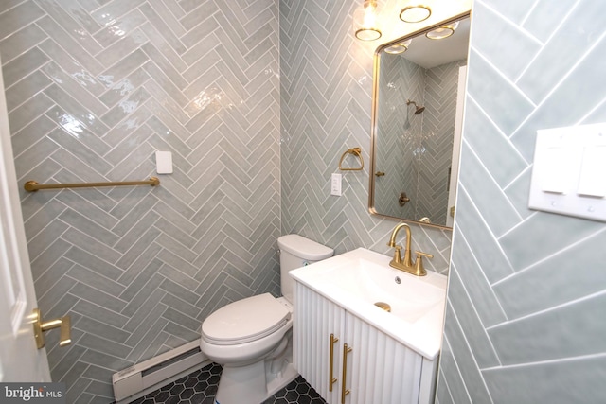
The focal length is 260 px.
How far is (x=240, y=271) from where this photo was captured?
186 cm

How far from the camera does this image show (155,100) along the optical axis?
4.68 ft

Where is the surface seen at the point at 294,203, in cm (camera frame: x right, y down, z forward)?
(-6, 1, 186)

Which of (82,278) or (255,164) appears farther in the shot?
(255,164)

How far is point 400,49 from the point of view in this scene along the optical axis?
1176 millimetres

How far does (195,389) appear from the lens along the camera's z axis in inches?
61.2

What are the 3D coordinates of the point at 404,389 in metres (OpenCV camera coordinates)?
(0.29, 0.54, 0.75)

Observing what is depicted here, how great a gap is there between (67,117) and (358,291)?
157cm

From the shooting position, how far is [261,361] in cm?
146

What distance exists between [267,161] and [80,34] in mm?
1146

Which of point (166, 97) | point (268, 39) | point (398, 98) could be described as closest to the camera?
point (398, 98)

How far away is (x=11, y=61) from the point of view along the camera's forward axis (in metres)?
1.10

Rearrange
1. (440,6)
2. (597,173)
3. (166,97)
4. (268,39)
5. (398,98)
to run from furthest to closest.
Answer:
(268,39) → (166,97) → (398,98) → (440,6) → (597,173)

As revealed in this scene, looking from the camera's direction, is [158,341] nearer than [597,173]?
No

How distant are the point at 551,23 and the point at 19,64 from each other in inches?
69.6

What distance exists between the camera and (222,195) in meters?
1.72

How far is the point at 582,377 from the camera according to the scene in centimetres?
38

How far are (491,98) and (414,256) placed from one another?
848 mm

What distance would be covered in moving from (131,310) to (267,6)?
208cm

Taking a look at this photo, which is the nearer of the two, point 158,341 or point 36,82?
point 36,82

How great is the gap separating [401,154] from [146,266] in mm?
1515

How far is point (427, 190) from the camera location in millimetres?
1157

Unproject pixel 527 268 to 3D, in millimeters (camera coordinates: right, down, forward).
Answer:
(388, 114, 451)
